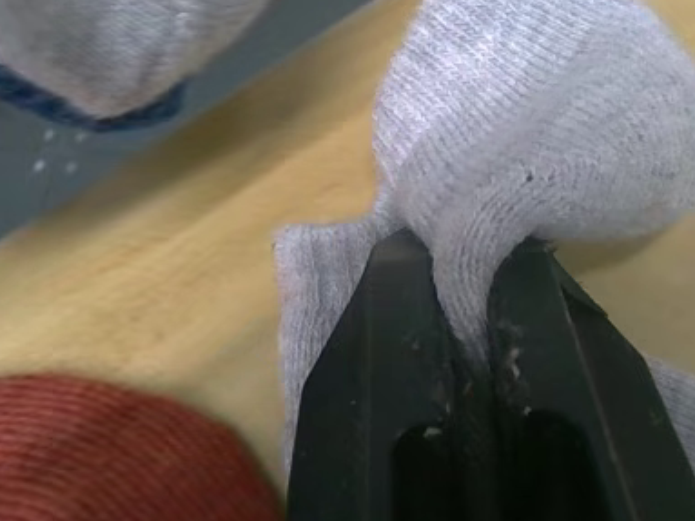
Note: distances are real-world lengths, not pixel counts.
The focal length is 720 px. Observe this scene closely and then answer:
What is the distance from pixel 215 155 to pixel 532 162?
0.07 m

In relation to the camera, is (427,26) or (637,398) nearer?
(637,398)

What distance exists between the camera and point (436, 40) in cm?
9.6

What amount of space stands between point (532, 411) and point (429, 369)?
0.033 feet

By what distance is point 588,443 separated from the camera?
59mm

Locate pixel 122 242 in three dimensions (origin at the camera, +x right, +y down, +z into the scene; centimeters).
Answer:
(-3.9, -0.3, 12.9)

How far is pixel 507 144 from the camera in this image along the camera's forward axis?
85 mm

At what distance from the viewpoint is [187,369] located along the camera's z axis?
0.382 feet

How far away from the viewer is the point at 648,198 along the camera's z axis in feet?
0.29

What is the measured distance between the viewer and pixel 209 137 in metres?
0.13

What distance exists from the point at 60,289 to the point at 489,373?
0.08m

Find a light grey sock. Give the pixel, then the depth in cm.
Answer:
(545, 118), 8.5 cm

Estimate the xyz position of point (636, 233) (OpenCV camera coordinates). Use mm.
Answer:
(38, -4, 92)

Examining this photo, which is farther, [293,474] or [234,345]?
[234,345]

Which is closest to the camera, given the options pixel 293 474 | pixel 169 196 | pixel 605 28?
pixel 293 474

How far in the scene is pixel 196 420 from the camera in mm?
107

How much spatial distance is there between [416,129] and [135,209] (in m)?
0.06

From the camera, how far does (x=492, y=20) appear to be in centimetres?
9.3
